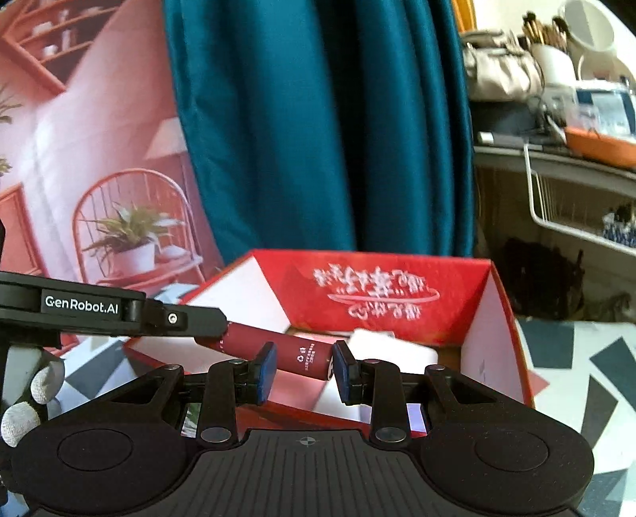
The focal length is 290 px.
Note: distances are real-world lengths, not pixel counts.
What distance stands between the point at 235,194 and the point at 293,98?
0.189 m

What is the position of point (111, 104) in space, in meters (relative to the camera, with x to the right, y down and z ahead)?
(-0.589, -0.530, 0.651)

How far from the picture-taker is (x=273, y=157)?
1.256ft

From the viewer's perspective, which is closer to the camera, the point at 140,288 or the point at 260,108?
the point at 260,108

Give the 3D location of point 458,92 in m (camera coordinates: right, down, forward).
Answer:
(0.228, -0.273, 0.333)

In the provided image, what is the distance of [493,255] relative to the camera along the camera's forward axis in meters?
0.708

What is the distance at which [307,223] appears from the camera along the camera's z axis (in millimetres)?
430

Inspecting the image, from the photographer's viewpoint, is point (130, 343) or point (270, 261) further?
point (270, 261)

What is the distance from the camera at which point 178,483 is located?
3.9cm

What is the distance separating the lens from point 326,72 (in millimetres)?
310

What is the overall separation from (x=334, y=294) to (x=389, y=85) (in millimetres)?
278

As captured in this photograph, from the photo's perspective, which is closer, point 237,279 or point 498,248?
point 237,279

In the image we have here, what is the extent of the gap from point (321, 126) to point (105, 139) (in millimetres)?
745

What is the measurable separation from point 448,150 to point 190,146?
0.389 m

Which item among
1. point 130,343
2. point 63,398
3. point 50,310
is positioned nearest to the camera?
point 50,310

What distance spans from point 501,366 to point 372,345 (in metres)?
0.169

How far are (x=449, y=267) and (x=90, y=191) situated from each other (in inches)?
37.22

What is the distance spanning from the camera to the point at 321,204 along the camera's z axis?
1.343ft

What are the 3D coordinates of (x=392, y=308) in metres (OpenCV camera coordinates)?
(0.103, 0.036, 0.337)

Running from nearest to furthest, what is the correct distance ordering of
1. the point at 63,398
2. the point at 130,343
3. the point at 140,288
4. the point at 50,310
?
1. the point at 50,310
2. the point at 130,343
3. the point at 63,398
4. the point at 140,288

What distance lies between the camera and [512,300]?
59.5cm

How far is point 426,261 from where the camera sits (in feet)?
0.984

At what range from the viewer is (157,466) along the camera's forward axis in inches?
1.66
